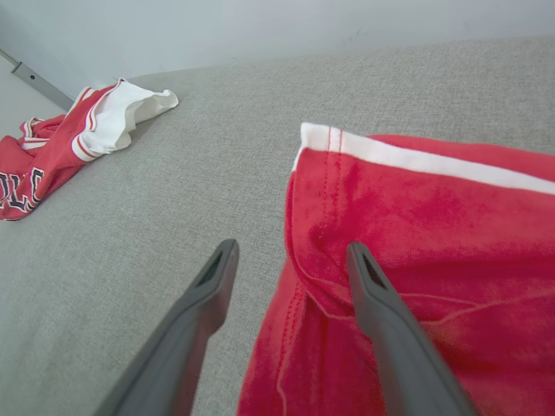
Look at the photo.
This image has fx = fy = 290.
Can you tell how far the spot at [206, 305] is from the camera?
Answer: about 7.9 cm
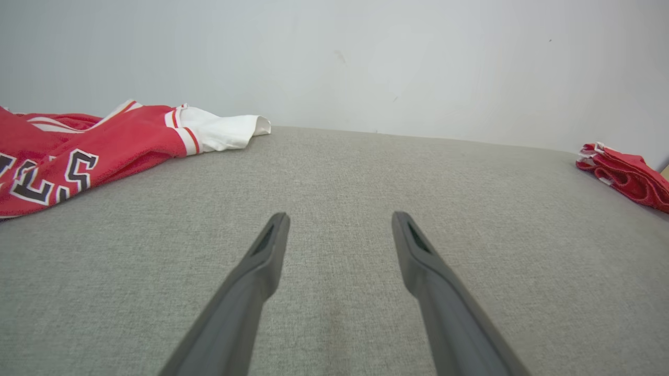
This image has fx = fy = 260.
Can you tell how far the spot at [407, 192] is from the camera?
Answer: about 26.9 cm
